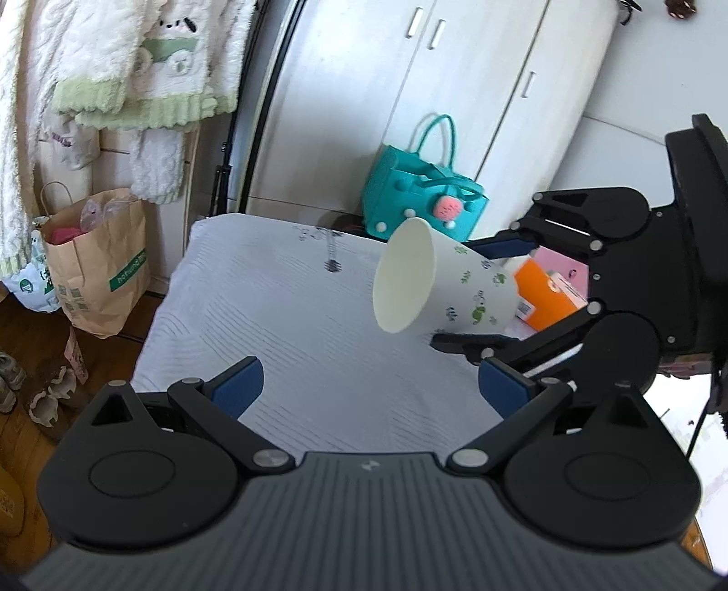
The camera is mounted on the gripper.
The camera is separated from the spot at (x=582, y=141) by 0.993m.
The estimated depth of the spot at (x=143, y=358) from the camera is 0.190m.
The spot at (x=558, y=294) appears at a camera distance of 0.397m.
When the spot at (x=253, y=239) and the spot at (x=271, y=38) are compared by distance to the camera, the closer is the spot at (x=253, y=239).
Along the viewing axis, the spot at (x=557, y=219) lies beyond the spot at (x=194, y=399) by 0.107m.
